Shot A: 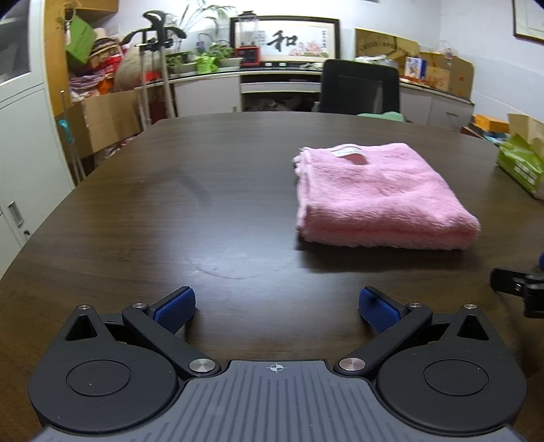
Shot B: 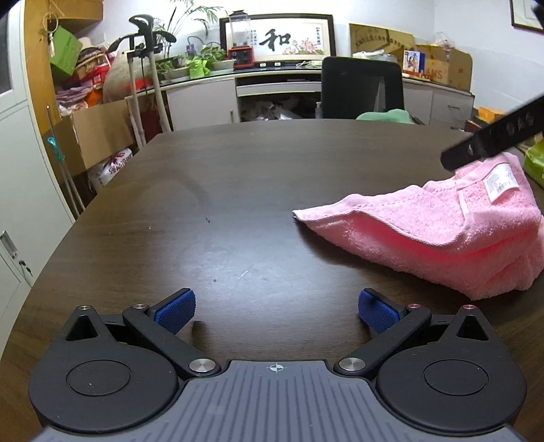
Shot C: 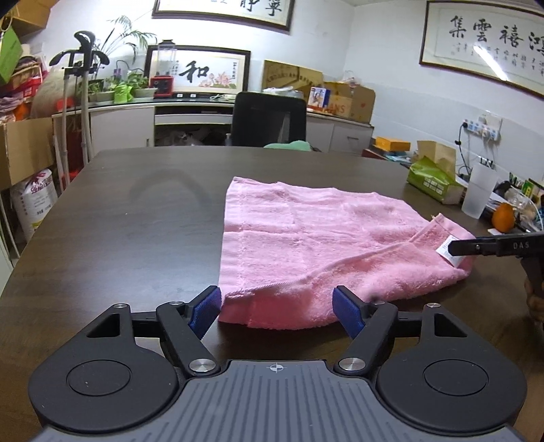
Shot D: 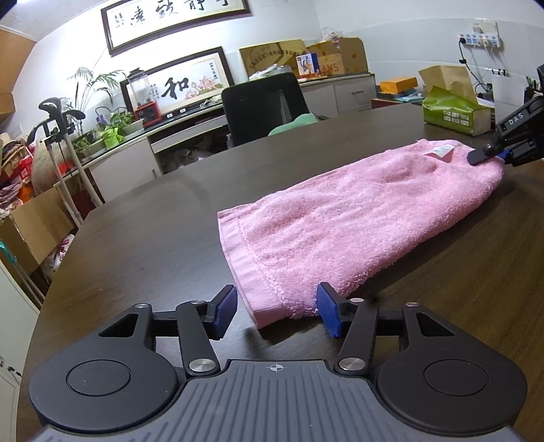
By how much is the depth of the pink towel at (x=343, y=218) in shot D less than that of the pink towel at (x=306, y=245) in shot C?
3.9cm
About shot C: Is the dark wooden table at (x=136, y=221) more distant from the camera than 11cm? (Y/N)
Y
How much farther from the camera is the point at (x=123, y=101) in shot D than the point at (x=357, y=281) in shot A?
137.1cm
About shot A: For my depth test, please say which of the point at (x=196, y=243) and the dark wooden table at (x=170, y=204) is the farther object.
the dark wooden table at (x=170, y=204)
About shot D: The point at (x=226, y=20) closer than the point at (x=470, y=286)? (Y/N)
N
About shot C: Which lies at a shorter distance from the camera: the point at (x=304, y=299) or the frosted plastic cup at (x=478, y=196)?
the point at (x=304, y=299)
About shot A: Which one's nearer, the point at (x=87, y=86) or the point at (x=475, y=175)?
the point at (x=475, y=175)
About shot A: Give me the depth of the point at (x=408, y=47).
around 155.7cm
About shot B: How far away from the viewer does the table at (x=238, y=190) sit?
around 27.7cm
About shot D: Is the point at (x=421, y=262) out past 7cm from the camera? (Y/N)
Y
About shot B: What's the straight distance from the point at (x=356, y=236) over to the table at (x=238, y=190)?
around 14.7cm
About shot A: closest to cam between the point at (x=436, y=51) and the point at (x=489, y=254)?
the point at (x=489, y=254)
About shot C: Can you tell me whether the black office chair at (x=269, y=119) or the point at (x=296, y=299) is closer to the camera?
the point at (x=296, y=299)
